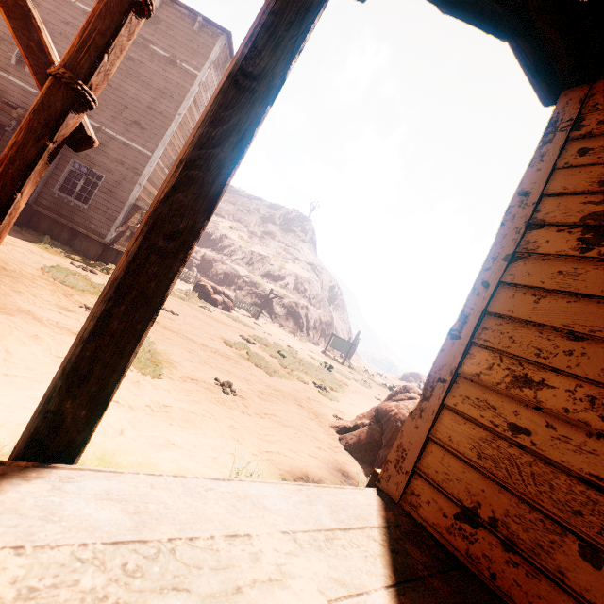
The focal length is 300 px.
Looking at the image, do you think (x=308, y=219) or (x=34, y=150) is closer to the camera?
(x=34, y=150)

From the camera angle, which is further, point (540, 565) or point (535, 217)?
point (535, 217)

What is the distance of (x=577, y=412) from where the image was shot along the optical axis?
142 cm

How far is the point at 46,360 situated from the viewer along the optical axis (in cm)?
343

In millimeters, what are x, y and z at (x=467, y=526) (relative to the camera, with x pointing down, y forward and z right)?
(1150, 1549, 849)

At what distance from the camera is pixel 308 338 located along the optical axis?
32188 mm

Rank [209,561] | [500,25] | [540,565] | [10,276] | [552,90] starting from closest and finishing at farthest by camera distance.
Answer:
[209,561] → [540,565] → [500,25] → [552,90] → [10,276]

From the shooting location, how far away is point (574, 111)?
2004mm

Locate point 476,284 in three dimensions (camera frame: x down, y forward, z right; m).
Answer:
(-0.12, 2.00, 1.15)

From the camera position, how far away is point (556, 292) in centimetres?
169

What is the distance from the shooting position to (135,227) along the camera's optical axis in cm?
1224

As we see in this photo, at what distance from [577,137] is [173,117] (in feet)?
47.3

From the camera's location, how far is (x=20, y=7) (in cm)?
158

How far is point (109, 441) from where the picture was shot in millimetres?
2684

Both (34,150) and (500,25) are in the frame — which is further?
(500,25)

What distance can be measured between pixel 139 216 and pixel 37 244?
4261 mm

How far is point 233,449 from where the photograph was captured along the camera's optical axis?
358cm

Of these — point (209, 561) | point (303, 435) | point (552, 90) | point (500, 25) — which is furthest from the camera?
point (303, 435)

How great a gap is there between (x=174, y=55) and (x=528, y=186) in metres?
15.8

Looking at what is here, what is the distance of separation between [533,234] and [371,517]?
1.90m

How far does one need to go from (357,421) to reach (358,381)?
39.2 ft

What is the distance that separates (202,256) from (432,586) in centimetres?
3260

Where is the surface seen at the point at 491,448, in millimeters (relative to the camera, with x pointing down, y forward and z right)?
(781, 1607, 1007)
